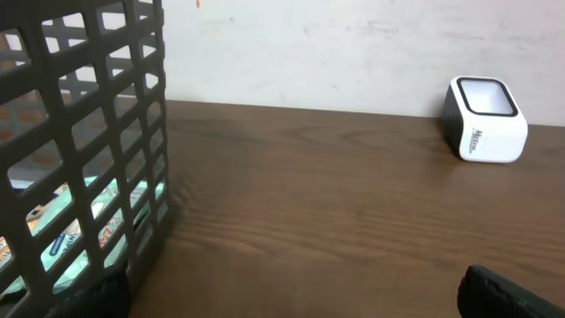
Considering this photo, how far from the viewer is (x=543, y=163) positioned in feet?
1.559

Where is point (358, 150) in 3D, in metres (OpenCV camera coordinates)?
(0.109, -0.012, 0.485)

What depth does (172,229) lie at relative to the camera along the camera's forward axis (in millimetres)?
341

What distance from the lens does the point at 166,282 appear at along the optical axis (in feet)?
0.941

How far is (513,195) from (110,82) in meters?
0.443

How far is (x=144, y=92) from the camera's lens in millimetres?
233

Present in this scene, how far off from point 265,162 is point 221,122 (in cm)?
13.7

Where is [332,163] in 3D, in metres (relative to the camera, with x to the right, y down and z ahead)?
(0.067, 0.006, 0.455)

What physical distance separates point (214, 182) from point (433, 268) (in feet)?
0.830

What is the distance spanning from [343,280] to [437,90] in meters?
0.410

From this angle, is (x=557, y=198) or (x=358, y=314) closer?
(x=358, y=314)

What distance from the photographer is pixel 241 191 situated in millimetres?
395

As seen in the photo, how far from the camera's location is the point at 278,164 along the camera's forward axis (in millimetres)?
448

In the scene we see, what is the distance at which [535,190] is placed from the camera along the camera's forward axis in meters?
0.416

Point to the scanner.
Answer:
[485,120]

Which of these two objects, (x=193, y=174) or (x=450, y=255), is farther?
(x=193, y=174)

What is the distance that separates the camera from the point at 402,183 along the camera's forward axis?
1.376ft

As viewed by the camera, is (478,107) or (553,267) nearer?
(553,267)
